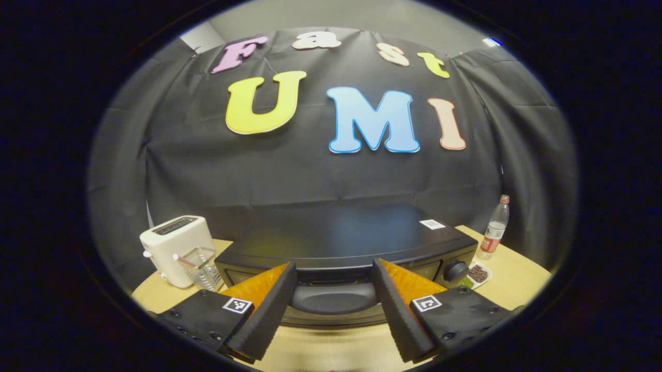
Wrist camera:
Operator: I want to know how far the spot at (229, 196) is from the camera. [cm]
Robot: 54.5 centimeters
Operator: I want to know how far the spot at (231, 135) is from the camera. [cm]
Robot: 51.1 centimeters
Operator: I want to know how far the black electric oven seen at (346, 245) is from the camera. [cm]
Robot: 20.3 centimeters
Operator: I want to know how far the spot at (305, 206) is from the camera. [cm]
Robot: 57.8 centimeters
